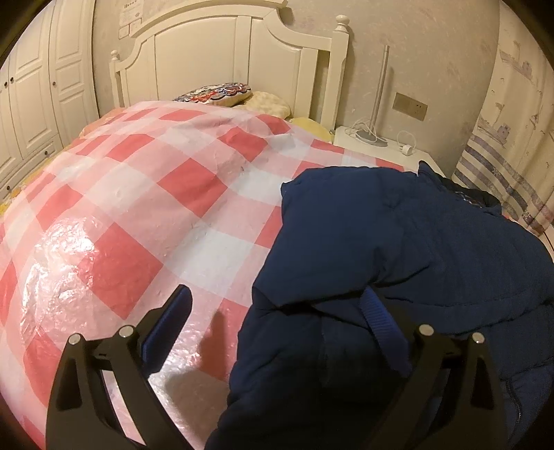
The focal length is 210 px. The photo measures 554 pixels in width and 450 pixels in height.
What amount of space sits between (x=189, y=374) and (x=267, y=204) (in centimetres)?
17.2

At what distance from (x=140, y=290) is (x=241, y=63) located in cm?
108.0

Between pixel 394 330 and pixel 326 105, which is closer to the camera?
pixel 394 330

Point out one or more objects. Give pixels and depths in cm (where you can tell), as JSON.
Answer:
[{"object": "dark navy padded jacket", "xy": [398, 242], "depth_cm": 13.7}, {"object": "striped curtain", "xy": [502, 163]}, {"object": "white headboard", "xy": [235, 59], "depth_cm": 79.2}, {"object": "white nightstand", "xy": [391, 154], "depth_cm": 74.4}, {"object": "red-and-white checked plastic cover", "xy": [139, 194], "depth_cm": 16.4}]

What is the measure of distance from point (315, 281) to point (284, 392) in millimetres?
64

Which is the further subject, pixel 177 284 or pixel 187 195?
pixel 187 195

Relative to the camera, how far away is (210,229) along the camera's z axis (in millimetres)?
189

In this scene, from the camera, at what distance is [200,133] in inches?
9.67

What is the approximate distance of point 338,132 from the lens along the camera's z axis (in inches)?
33.84

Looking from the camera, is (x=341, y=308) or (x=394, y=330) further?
(x=341, y=308)

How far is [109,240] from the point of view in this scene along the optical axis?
131mm

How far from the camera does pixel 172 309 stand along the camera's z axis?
0.087 metres

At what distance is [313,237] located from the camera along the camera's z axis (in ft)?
0.456

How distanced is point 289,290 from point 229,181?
156mm

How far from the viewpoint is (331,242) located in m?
0.135

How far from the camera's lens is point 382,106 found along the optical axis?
0.801 metres

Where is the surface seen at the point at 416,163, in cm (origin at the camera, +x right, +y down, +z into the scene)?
(58.6, -26.8, 72.5)

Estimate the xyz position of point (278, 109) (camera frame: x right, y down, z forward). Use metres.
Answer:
(0.010, -0.500, 0.809)
